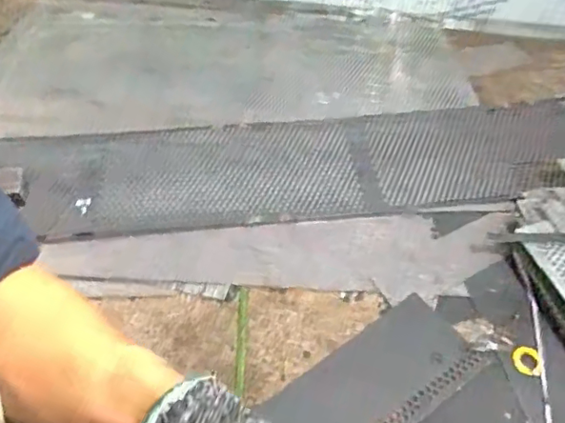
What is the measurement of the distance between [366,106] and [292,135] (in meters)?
0.49

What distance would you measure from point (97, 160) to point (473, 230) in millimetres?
1294

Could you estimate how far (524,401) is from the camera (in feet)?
4.66

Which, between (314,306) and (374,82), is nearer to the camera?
(314,306)

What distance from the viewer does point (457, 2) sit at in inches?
95.66

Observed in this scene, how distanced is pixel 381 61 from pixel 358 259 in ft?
3.29

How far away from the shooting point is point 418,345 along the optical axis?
1560 millimetres

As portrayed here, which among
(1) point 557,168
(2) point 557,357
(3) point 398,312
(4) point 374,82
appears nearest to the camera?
(2) point 557,357

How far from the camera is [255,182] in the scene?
201.0cm

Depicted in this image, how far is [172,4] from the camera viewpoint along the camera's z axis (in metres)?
2.66

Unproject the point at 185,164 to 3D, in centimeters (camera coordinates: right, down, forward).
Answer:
(-35.1, -17.0, 199.0)

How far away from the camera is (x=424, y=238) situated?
1.78 meters

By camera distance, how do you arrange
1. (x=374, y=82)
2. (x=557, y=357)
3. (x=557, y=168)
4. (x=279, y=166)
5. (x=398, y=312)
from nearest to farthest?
(x=557, y=357) < (x=398, y=312) < (x=557, y=168) < (x=279, y=166) < (x=374, y=82)

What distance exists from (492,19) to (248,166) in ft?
4.36

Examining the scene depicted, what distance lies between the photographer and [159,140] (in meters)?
2.08

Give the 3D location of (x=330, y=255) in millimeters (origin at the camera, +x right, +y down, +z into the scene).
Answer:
(152, 141, 1761)

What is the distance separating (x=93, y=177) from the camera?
1901 mm

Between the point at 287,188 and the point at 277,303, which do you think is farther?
the point at 287,188

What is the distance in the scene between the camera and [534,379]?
144.8 centimetres

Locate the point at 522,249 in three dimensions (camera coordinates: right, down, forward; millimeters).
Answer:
(684, 107, 1580)

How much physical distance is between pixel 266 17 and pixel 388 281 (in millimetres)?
1428

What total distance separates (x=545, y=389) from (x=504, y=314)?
0.760 ft
